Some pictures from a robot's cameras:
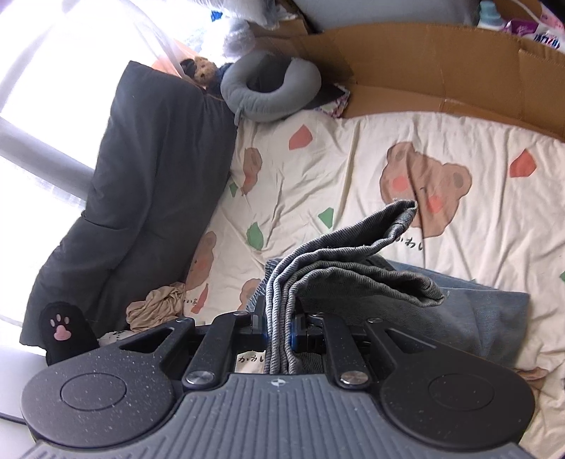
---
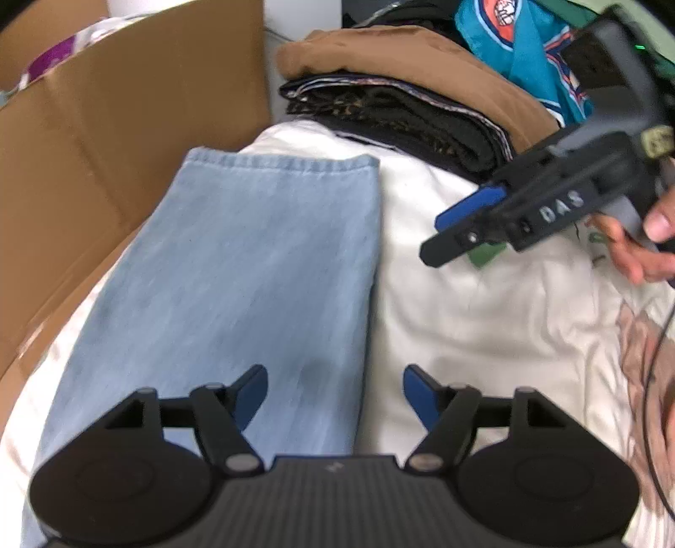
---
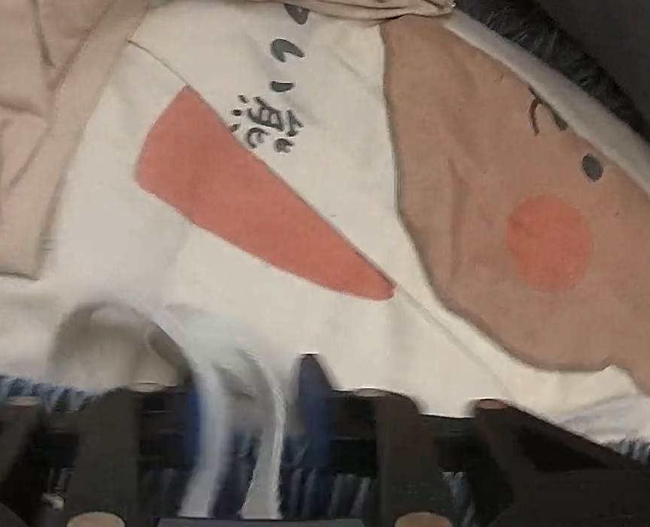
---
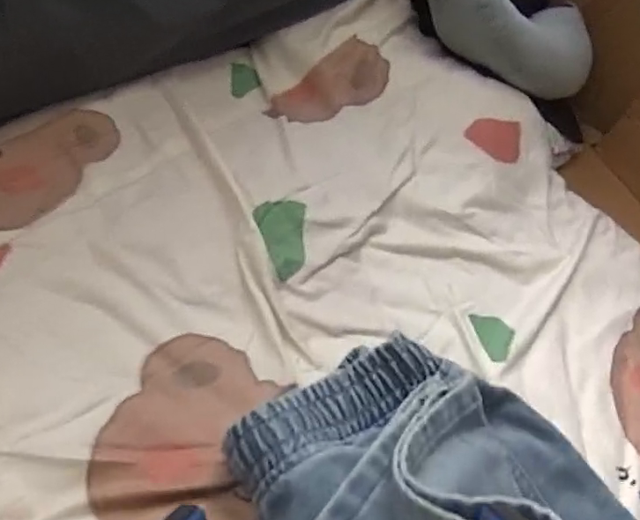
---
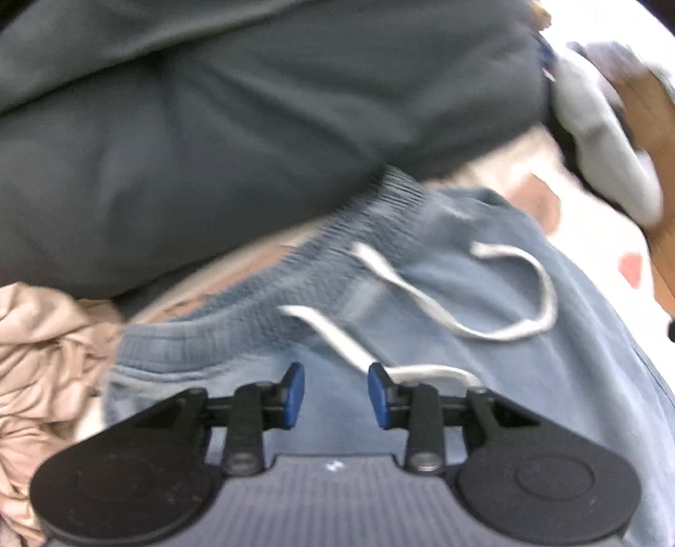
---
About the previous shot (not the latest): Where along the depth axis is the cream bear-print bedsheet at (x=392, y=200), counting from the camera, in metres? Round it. Around 0.58m
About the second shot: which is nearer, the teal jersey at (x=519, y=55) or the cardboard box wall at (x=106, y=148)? The cardboard box wall
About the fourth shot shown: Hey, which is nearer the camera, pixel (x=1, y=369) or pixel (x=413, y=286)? Pixel (x=1, y=369)
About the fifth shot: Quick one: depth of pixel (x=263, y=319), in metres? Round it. Around 0.22m
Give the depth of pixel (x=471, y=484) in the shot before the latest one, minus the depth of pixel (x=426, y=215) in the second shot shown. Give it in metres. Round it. 0.13m
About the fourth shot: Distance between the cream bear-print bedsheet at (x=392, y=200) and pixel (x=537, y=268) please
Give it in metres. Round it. Around 0.15m
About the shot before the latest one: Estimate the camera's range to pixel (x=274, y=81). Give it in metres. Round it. Around 0.64m
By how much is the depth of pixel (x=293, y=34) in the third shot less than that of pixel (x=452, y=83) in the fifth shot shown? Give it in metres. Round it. 0.07m
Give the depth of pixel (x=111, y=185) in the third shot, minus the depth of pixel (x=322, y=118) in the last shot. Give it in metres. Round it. -0.07m
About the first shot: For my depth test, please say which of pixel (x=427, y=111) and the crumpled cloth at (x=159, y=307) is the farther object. The crumpled cloth at (x=159, y=307)
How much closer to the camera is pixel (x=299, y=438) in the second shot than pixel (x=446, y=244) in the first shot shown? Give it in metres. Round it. 0.25m
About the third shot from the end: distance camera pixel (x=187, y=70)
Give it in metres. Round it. Around 0.16m
